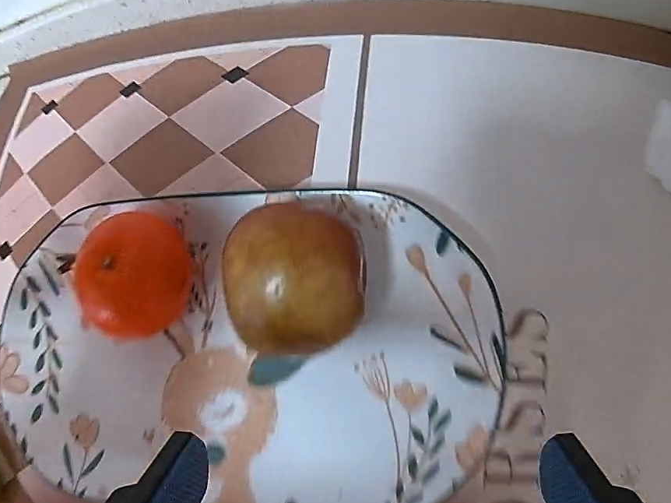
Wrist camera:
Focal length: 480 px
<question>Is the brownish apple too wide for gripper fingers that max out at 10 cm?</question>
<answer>No</answer>
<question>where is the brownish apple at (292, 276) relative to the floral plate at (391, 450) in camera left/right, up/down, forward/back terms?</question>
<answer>Left by 3.8 cm, up by 7.6 cm, back by 3.8 cm</answer>
